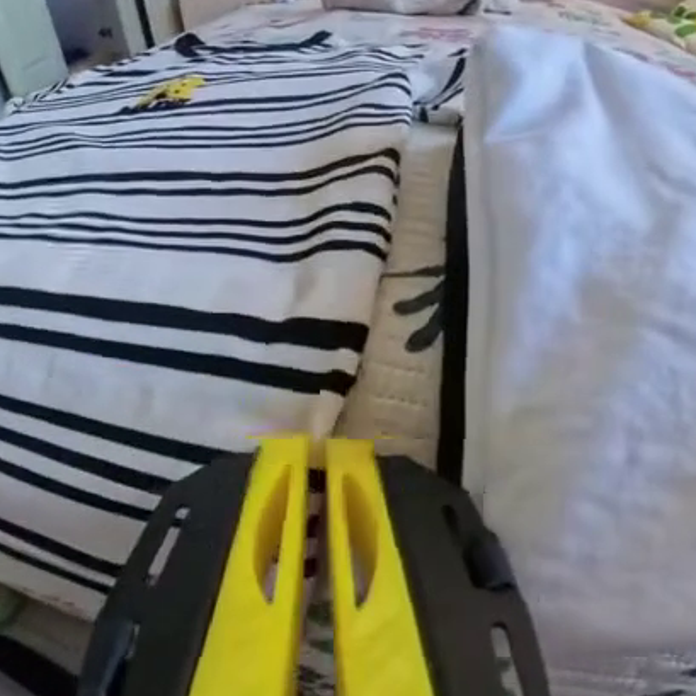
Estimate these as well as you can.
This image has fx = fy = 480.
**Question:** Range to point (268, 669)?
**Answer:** 5.7 cm

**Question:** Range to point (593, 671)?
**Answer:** 13.5 cm

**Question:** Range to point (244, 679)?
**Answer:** 5.5 cm

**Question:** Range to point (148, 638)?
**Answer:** 6.0 cm

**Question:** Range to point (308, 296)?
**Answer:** 19.6 cm

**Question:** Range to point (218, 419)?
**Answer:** 16.5 cm

